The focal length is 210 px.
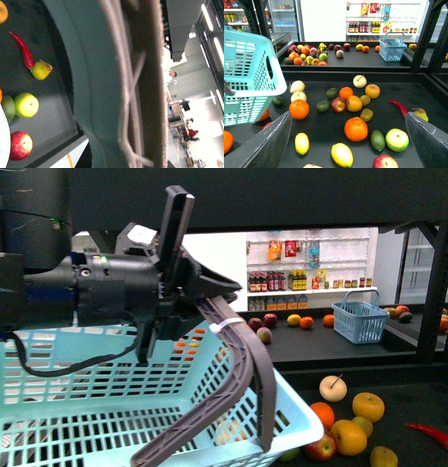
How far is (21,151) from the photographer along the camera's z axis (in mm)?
558

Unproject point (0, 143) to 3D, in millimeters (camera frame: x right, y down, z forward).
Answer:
(-123, 66, 221)

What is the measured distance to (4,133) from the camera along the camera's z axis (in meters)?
0.223

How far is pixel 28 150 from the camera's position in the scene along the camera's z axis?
57.8 cm

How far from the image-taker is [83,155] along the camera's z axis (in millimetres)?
73

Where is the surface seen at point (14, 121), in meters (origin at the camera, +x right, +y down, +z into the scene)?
(-0.306, 0.120, 0.635)

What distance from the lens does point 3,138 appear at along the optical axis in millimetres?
222

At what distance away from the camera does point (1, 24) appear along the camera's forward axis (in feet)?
2.278

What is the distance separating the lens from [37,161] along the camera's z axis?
2.112ft

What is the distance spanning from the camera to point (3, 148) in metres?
0.220

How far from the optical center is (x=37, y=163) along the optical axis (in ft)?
2.093
